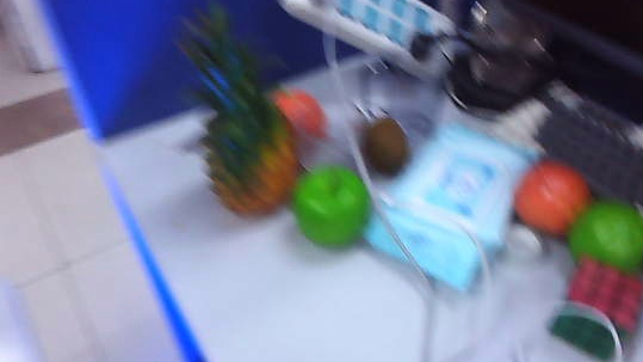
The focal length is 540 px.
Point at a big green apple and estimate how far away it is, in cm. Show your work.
Location: (332, 202)
Edges: (332, 166), (332, 245)
Apparent size = 245 - 166 = 79 px
Real size ~ 8.2 cm
Depth = focal length * real size / apparent size = 540 * 8.2 / 79 = 56.1 cm
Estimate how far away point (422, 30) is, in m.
0.754
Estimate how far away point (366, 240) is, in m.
0.566
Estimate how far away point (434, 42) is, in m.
0.746
